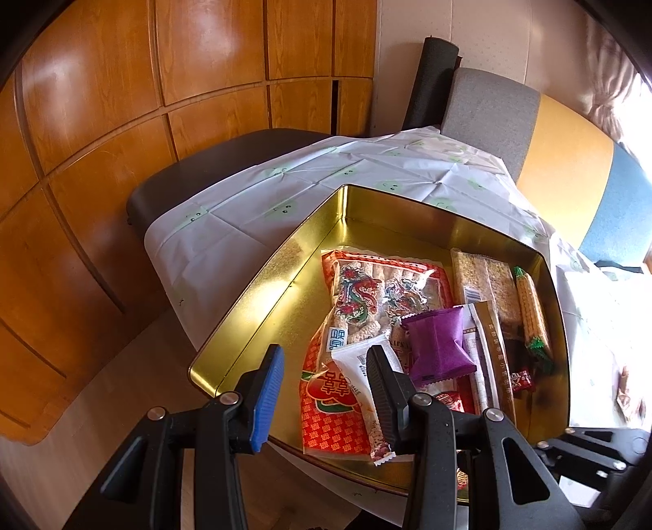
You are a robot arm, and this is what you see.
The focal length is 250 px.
How far is it from the surface at 459,201 over to the surface at 185,343? No need to be exact. ~0.90 meters
Depth order question: does the surface at 360,385 come after the surface at 213,103 going away from the camera? (yes/no) no
Determine whether the surface at 113,279 is positioned at a distance of less than 0.2 meters from the camera. (yes/no) no
If I'm looking through this camera, how far away is the surface at 397,352? No need to be exact. ~0.19 meters
Along the viewing direction, how far away is the surface at 185,343? No need to be exact. ~0.77 meters
Give me the range from the camera to the surface at 287,432. No need to be exact. ~0.16 meters
